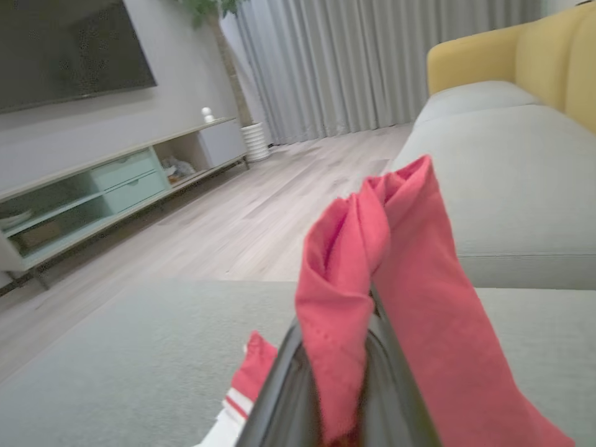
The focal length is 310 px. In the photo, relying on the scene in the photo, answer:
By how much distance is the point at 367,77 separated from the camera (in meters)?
3.291

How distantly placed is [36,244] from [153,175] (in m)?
0.758

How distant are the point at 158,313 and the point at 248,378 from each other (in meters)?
0.268

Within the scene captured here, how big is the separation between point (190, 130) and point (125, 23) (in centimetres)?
83.0

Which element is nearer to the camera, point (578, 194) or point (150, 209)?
point (578, 194)

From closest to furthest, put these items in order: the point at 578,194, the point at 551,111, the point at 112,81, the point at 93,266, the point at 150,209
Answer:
1. the point at 578,194
2. the point at 551,111
3. the point at 93,266
4. the point at 112,81
5. the point at 150,209

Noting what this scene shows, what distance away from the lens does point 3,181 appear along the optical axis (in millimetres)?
1777

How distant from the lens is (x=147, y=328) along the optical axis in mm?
421

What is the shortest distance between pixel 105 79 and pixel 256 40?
6.328 feet

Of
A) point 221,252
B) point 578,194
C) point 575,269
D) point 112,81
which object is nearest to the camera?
point 575,269

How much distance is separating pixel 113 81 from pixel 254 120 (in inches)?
64.61

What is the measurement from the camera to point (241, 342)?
1.076 ft

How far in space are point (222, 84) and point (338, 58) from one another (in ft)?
4.067

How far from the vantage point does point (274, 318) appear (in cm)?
35.3

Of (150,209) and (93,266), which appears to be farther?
(150,209)

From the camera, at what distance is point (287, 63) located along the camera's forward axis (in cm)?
357.8

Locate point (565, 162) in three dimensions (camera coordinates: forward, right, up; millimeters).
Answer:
(540, 523, 123)

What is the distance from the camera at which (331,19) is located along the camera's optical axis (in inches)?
125.78

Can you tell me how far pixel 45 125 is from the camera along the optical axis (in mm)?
1981

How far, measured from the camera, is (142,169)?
216.9 cm

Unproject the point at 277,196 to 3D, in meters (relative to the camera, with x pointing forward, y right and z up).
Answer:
(2.078, -0.129, 0.176)

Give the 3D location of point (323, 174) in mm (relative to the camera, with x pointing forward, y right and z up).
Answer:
(2279, 192, 361)

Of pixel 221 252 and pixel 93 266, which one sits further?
pixel 93 266
